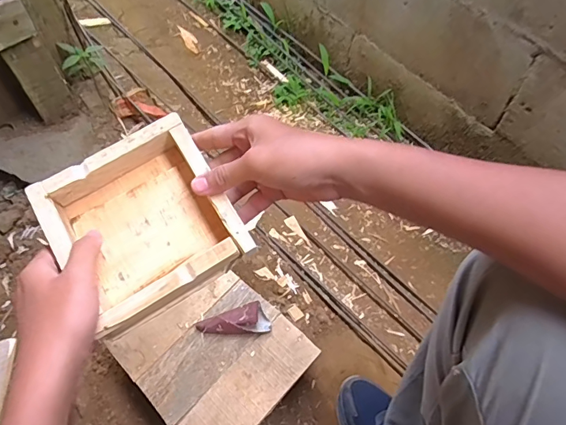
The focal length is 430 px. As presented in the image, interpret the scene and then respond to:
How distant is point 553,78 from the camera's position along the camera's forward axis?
77.3 centimetres

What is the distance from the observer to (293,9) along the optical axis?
1.300 meters

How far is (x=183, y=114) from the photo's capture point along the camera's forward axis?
48.53 inches

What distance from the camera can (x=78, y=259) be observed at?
0.340m

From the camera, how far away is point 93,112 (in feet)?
3.839

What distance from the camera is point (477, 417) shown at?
37.7 centimetres

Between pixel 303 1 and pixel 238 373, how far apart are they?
1.039m

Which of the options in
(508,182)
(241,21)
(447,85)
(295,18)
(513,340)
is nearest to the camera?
(508,182)

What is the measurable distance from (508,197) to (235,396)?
495mm

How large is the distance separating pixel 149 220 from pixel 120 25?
128.2 centimetres

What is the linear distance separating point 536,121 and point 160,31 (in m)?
1.167

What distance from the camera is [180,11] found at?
152.2 centimetres

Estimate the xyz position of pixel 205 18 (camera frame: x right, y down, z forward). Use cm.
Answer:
(-27.1, -67.3, 150.9)

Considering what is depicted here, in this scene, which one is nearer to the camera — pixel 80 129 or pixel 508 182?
pixel 508 182

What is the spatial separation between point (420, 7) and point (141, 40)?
89.7 cm

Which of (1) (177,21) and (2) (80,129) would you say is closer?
(2) (80,129)

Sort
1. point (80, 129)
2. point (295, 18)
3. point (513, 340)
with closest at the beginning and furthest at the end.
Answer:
1. point (513, 340)
2. point (80, 129)
3. point (295, 18)

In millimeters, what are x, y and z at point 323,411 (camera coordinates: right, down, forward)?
(66, 328, 713)

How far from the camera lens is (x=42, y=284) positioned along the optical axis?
32.5 centimetres

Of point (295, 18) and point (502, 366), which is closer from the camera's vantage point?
point (502, 366)

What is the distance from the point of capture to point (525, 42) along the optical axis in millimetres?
784

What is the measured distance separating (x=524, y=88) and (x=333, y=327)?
0.569 m

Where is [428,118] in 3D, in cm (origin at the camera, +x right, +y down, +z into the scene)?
(34.5, -22.4, 105.3)
